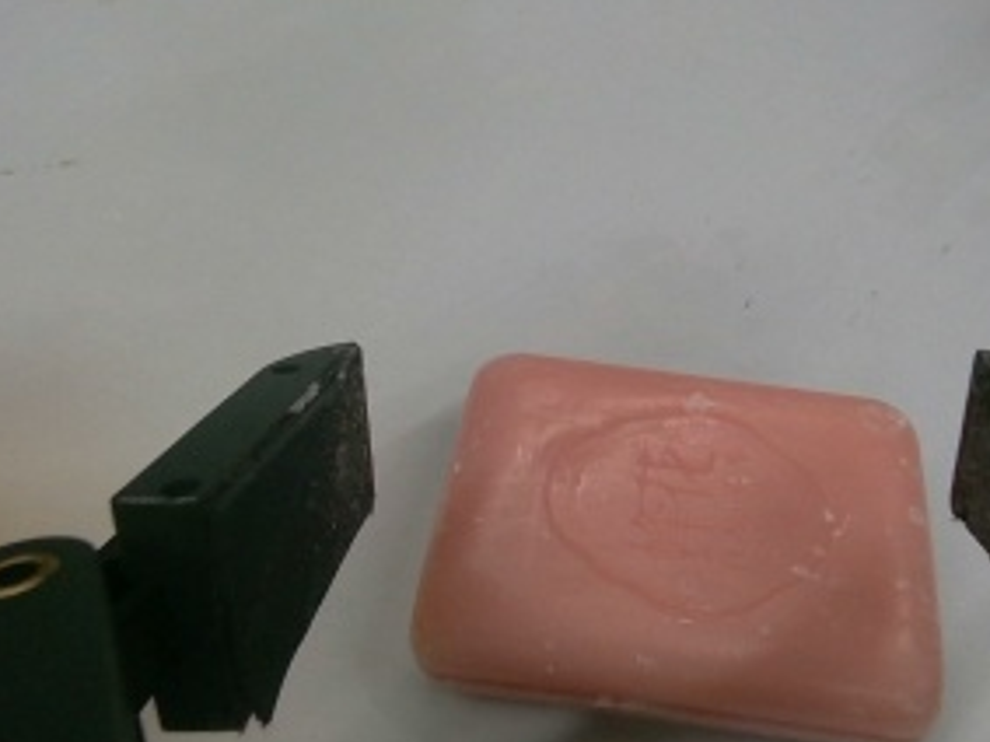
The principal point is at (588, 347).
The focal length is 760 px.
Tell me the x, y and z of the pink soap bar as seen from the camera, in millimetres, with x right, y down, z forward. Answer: (13, 33, 110)
